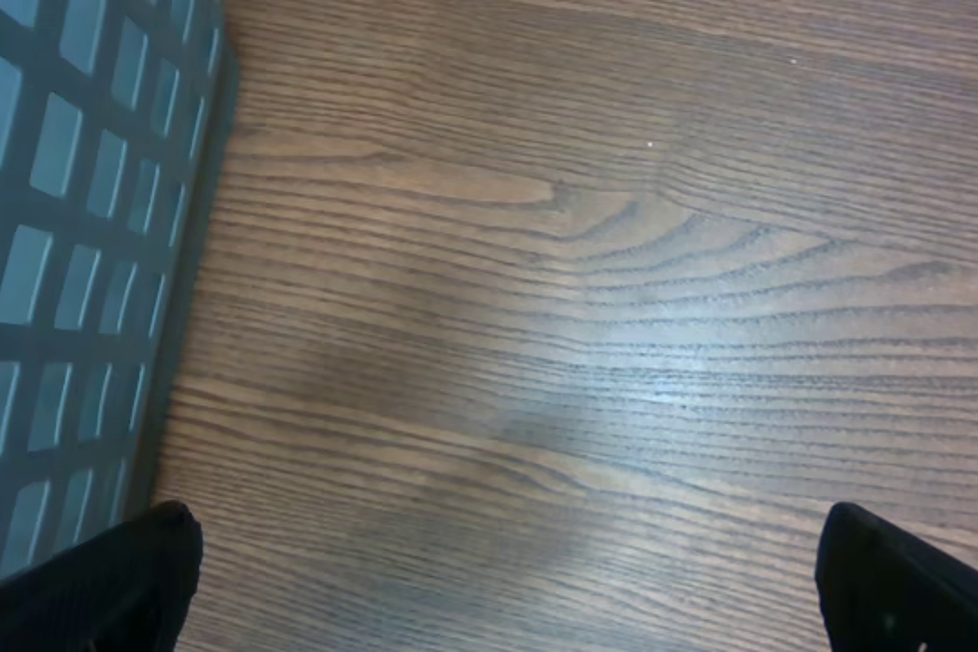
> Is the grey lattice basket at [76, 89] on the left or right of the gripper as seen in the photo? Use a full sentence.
Measured against the claw, the grey lattice basket at [76, 89] lies left.
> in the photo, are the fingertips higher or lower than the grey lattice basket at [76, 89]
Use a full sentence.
In the photo, the fingertips appear lower than the grey lattice basket at [76, 89].
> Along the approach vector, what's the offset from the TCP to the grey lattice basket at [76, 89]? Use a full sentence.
Along where the gripper points, the separation between its tips and the grey lattice basket at [76, 89] is 0.104 m.
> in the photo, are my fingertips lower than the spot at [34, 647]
No.
